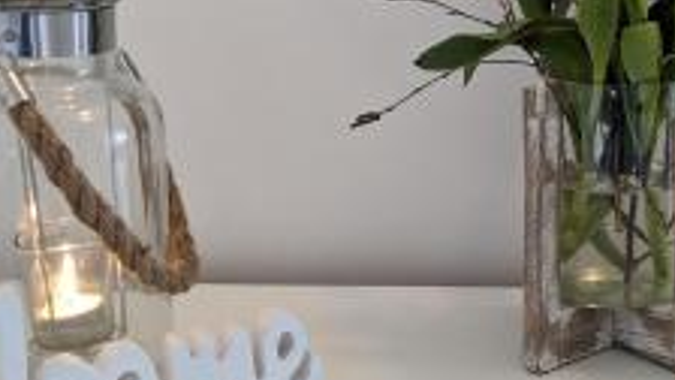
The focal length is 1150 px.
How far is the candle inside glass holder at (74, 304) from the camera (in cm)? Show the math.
Edges: (74, 246), (73, 350)
Physical span ≈ 7.3 cm
Span in pixels = √((74 − 73)² + (350 − 246)²) = 104 px
Depth = focal length × physical span / span in pixels = 1150 × 7.3 / 104 = 80.7 cm
